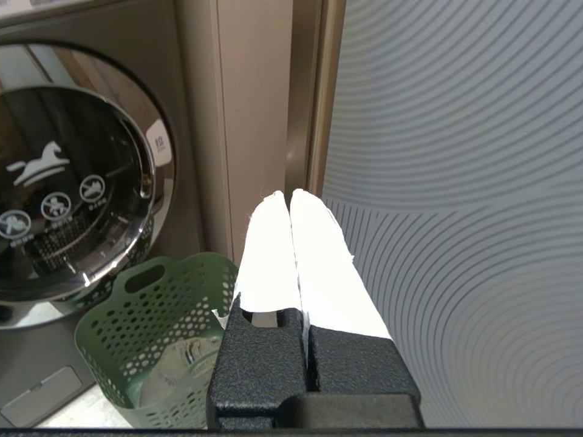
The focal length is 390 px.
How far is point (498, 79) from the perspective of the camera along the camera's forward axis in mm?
391

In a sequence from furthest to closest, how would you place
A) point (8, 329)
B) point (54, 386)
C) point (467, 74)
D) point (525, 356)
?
point (54, 386) → point (8, 329) → point (525, 356) → point (467, 74)

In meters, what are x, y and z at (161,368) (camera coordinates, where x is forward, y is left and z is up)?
(0.937, 0.320, -0.366)

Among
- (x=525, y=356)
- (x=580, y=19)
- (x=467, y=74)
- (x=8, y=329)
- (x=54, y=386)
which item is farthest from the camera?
(x=54, y=386)

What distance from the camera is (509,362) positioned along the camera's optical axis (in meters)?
0.560

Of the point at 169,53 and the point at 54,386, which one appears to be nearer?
the point at 169,53

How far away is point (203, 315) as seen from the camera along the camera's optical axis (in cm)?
105.8

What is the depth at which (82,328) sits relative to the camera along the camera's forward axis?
2.569 feet

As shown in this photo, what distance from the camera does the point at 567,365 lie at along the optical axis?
0.505 m

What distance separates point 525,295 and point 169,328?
0.800m

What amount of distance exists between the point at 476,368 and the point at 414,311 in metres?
0.117

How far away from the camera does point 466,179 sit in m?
0.465

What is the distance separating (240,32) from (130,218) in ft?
1.486

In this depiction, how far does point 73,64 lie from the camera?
58.6 centimetres

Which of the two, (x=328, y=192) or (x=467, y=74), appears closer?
(x=467, y=74)

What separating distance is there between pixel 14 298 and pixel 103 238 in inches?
7.70

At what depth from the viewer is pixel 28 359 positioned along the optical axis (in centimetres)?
77.6

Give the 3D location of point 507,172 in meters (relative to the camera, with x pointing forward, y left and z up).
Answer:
(0.431, -0.225, 0.048)

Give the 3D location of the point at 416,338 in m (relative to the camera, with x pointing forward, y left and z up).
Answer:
(0.662, -0.204, -0.196)

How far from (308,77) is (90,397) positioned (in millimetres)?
949

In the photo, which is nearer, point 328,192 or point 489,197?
point 489,197

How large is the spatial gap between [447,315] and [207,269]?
0.581 meters

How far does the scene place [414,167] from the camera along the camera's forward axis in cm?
50.1
